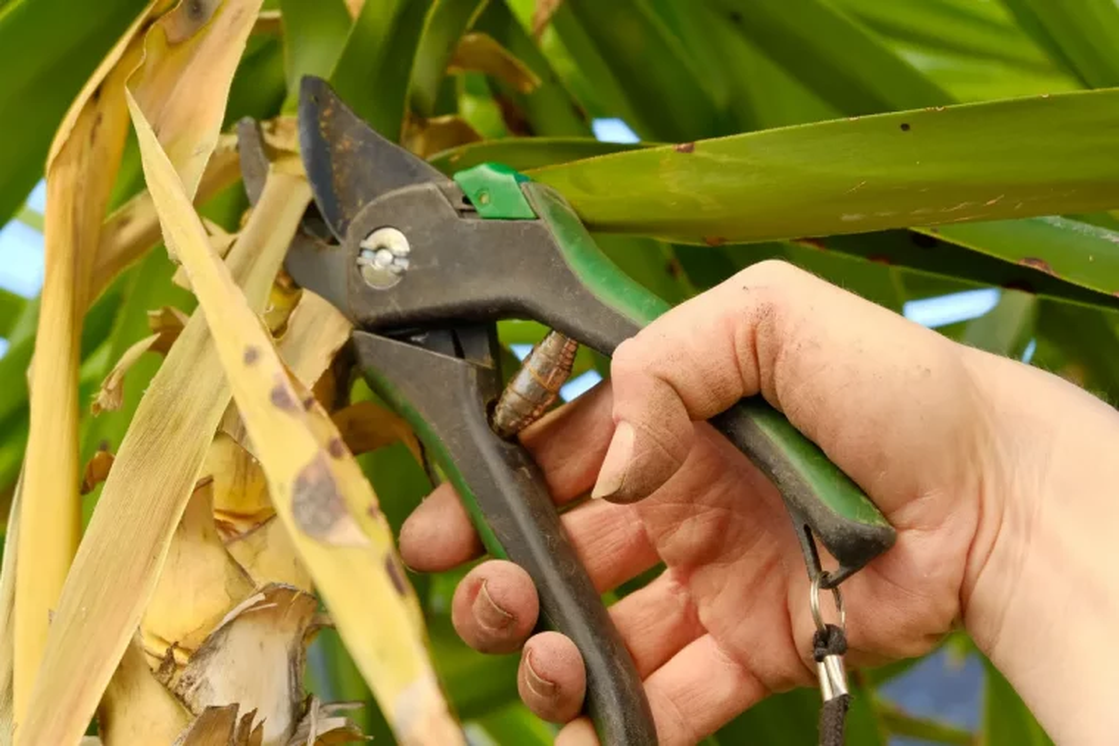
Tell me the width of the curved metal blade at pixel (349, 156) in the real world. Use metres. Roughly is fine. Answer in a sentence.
The physical width of the curved metal blade at pixel (349, 156) comes out to 0.02 metres.
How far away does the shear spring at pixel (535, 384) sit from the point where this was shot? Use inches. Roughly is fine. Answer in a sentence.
The distance from the camera to the shear spring at pixel (535, 384) is 15 inches.
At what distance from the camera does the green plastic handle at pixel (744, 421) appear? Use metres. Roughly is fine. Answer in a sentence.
The camera is separated from the green plastic handle at pixel (744, 421) by 0.36 metres.
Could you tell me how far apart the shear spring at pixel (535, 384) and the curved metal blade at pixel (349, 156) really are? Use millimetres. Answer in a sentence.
The curved metal blade at pixel (349, 156) lies at a distance from the shear spring at pixel (535, 384) of about 80 millimetres.
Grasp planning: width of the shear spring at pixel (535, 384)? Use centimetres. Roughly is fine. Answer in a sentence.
The shear spring at pixel (535, 384) has a width of 1 centimetre.
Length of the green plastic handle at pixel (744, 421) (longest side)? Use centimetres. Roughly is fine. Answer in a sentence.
The true length of the green plastic handle at pixel (744, 421), not its pixel size, is 12 centimetres.
